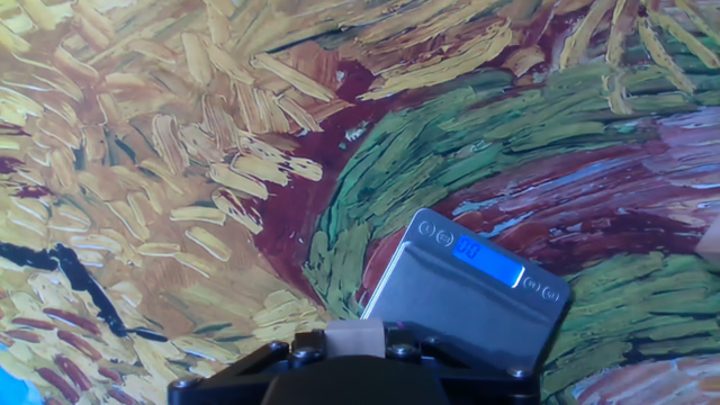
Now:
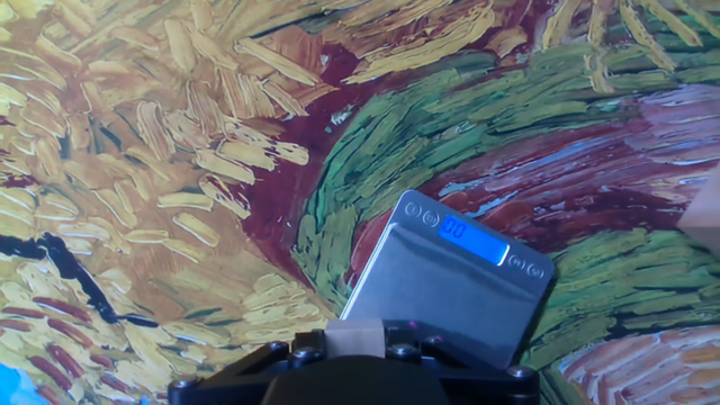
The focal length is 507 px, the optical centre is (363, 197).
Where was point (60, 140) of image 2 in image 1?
[74, 151]
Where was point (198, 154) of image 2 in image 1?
[212, 168]
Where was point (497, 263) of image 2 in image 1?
[512, 285]
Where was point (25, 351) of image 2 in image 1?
[33, 362]
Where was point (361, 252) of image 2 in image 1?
[373, 270]
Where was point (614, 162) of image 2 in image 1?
[632, 184]
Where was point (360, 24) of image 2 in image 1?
[376, 41]
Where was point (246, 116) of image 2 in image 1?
[261, 131]
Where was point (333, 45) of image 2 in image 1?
[349, 62]
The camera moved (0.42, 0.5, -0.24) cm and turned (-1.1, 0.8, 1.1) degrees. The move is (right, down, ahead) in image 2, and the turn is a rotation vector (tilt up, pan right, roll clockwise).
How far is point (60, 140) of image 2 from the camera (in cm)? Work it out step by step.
In image 1: (74, 151)
Lens distortion: small
Without the rotation = (74, 151) rotated by (1.1, -0.8, -1.1) degrees = (63, 146)
Parallax in y = 146 - 140 = 6 px, too small to triangulate
Estimated depth ≈ 33.4 cm
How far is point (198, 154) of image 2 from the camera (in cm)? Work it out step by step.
In image 1: (212, 168)
Lens distortion: small
Without the rotation = (212, 168) rotated by (1.1, -0.8, -1.1) degrees = (203, 161)
Parallax in y = 161 - 154 = 7 px, too small to triangulate
Estimated depth ≈ 33.2 cm
